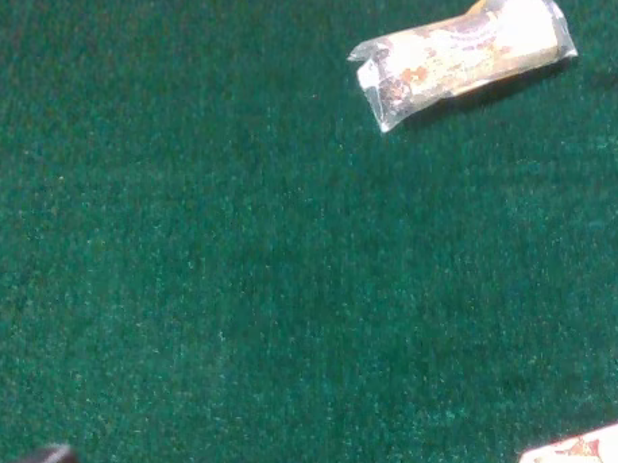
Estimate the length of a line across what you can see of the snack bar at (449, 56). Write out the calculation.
True size: about 13.2 cm
Edge pixels: (365, 92), (560, 10)
Size in pixels = sqrt((560 - 365)^2 + (92 - 10)^2) = 212 px
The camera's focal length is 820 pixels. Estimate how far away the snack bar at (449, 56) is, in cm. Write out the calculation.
Depth = focal length * true size / size in pixels = 820 * 13.2 / 212 = 51.1 cm
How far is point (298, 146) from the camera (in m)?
0.457
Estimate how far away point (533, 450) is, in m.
0.372
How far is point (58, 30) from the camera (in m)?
0.495
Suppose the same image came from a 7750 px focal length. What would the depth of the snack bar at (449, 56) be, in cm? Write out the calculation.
Depth = focal length * true size / size in pixels = 7750 * 13.2 / 212 = 482.5 cm
